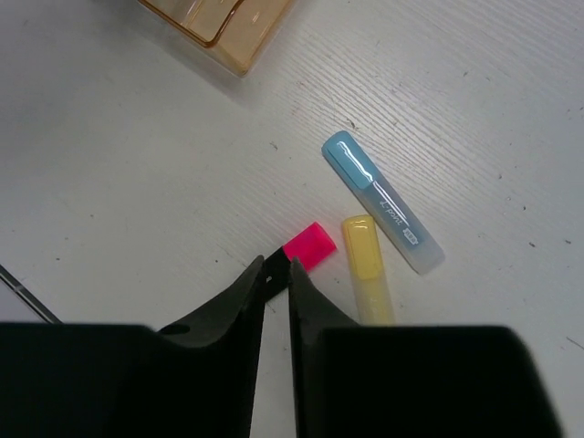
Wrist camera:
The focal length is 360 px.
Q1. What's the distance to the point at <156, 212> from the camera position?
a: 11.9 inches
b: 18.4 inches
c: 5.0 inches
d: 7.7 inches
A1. a

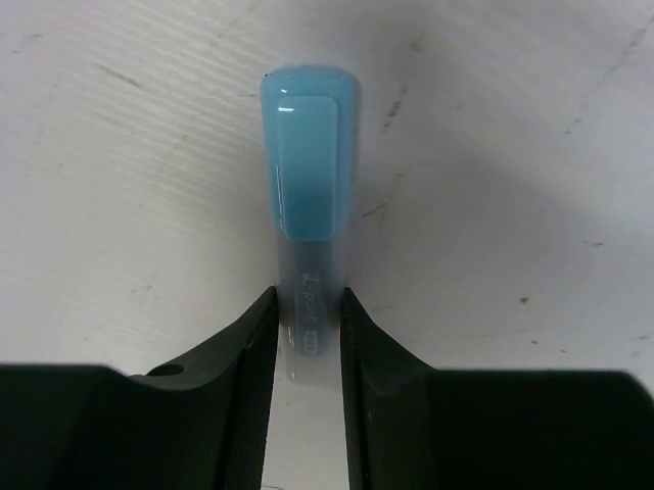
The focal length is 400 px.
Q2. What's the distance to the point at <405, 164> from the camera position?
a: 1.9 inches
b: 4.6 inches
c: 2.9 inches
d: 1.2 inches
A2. b

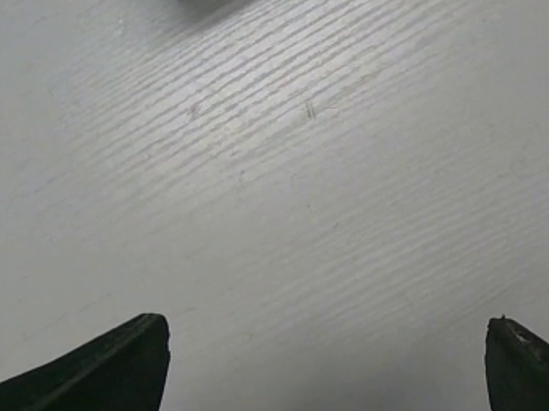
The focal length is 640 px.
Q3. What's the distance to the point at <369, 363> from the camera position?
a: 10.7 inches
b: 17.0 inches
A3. a

